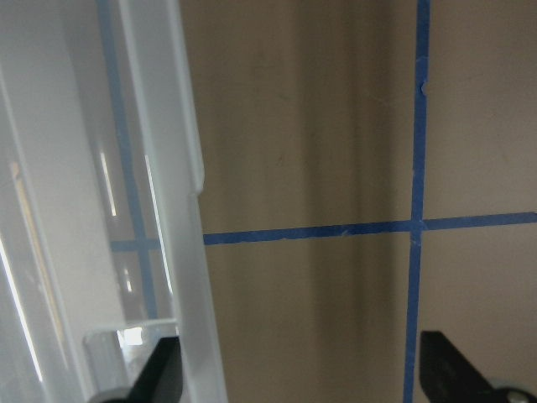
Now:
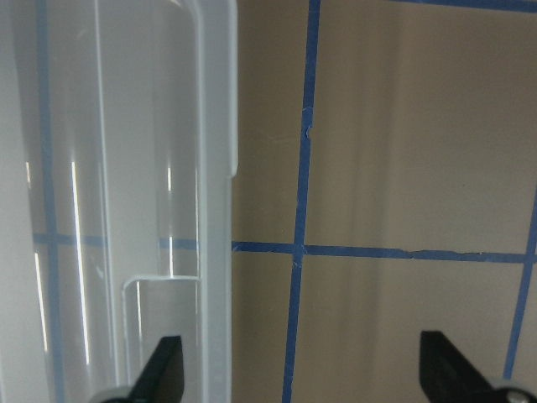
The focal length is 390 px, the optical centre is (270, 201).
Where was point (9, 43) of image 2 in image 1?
[66, 24]
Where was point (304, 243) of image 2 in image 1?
[423, 217]
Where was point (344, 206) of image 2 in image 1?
[468, 170]
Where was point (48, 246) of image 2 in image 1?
[138, 253]
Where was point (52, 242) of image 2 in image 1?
[141, 248]
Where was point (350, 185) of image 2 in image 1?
[474, 145]
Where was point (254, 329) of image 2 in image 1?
[370, 318]
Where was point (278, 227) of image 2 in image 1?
[392, 204]
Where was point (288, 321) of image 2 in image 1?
[407, 306]
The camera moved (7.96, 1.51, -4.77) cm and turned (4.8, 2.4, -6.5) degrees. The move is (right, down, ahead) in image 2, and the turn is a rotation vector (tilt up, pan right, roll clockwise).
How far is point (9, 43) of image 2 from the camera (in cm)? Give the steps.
In image 1: (66, 24)
Lens distortion: small
Without the rotation = (66, 24) rotated by (-4.8, -2.4, 6.5) degrees = (72, 36)
Parallax in x = 72 - 9 = 63 px
Pixels from centre = 72 - 270 = -198 px
Depth = (focal length * move right - pixels from centre * move ahead) / parallax = (390 * 7.96 - (-198) * (-4.77)) / 63 = (3104.4 - 944.46) / 63 = 2159.94 / 63 = 34.3 cm
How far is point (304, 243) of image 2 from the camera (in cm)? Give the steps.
In image 1: (423, 217)
Lens distortion: small
Without the rotation = (423, 217) rotated by (-4.8, -2.4, 6.5) degrees = (401, 266)
Parallax in x = 401 - 304 = 97 px
Pixels from centre = 401 - 270 = 131 px
Depth = (focal length * move right - pixels from centre * move ahead) / parallax = (390 * 7.96 - 131 * (-4.77)) / 97 = (3104.4 - (-624.87)) / 97 = 3729.27 / 97 = 38.4 cm
